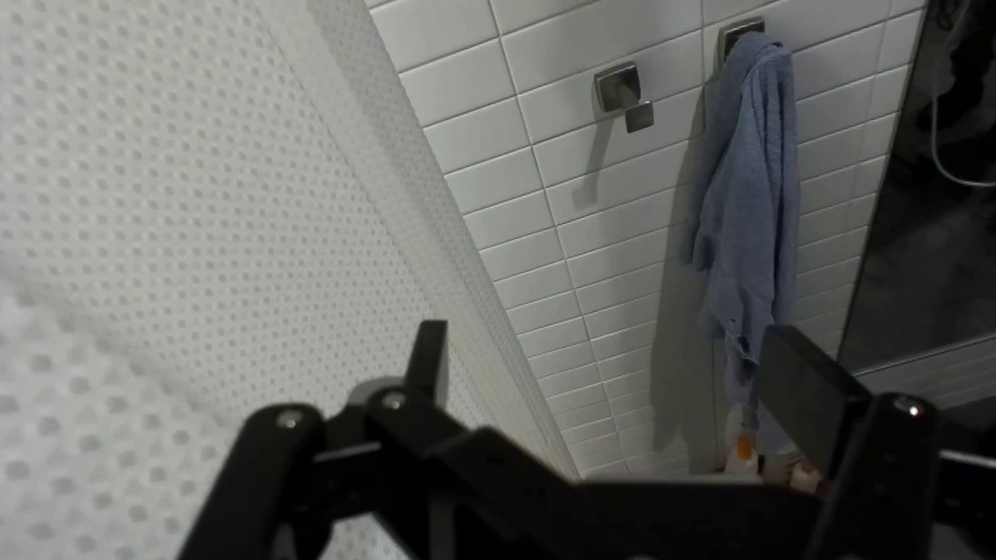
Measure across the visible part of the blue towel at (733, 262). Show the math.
Physical span ≈ 16.4 cm
Edge pixels: (692, 265), (797, 258)
Span in the image = √((797 − 692)² + (265 − 258)²) = 105 px
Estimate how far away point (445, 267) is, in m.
0.53
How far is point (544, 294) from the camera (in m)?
1.02
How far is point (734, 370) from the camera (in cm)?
100.7
